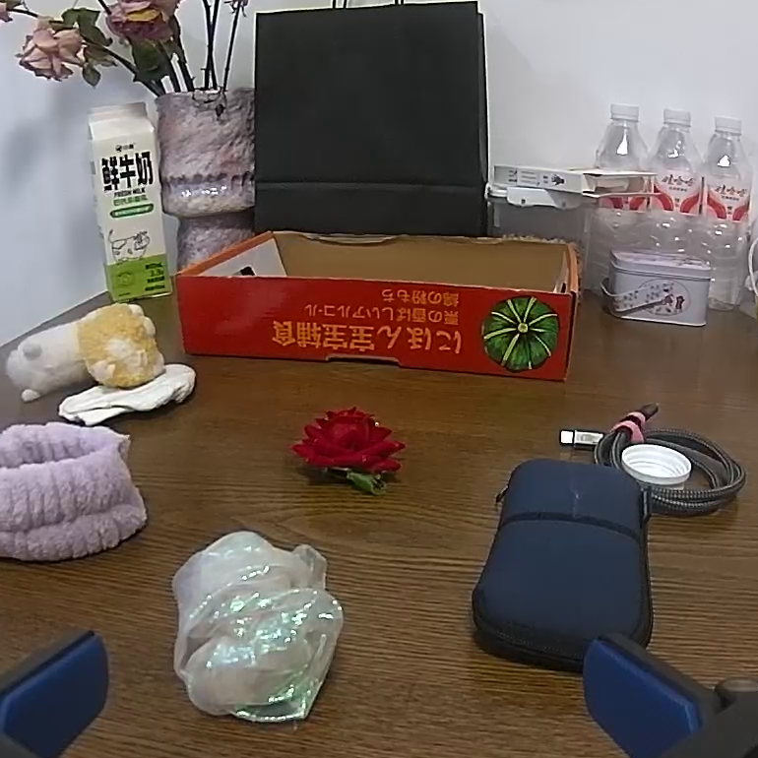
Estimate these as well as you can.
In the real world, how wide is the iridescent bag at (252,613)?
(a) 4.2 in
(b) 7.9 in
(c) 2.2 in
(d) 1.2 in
c
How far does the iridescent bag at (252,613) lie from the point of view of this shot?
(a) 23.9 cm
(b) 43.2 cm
a
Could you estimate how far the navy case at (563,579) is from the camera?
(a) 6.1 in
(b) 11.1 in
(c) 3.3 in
b
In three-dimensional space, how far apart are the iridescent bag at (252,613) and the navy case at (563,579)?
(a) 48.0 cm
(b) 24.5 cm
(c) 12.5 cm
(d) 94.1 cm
c
